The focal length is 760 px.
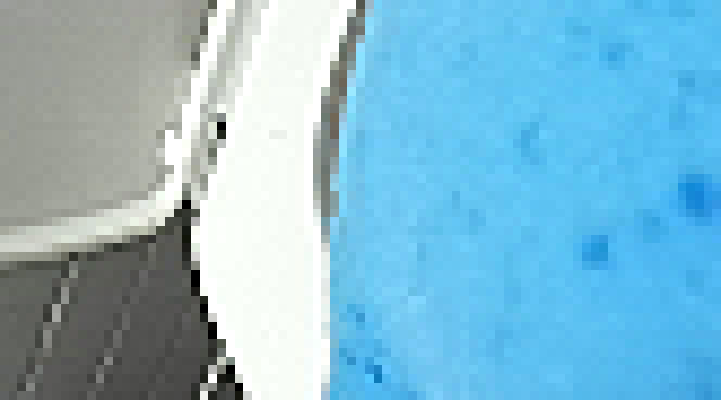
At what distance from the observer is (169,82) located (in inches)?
16.86

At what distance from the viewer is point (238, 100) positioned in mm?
422

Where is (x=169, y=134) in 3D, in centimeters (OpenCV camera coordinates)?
(-10.7, -3.7, 43.8)

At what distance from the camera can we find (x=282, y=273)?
382 mm

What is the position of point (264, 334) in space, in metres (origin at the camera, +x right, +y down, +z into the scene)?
(-0.047, 0.067, 0.387)

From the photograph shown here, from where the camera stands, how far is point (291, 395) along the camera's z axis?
367mm

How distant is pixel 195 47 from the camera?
1.395 ft

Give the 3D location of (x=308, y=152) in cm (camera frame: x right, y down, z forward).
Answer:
(-2.5, -2.4, 37.8)

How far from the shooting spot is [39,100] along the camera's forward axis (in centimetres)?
41.1

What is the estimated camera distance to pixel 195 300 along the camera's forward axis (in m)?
0.960

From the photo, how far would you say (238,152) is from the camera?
419 millimetres

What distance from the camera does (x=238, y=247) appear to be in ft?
1.352
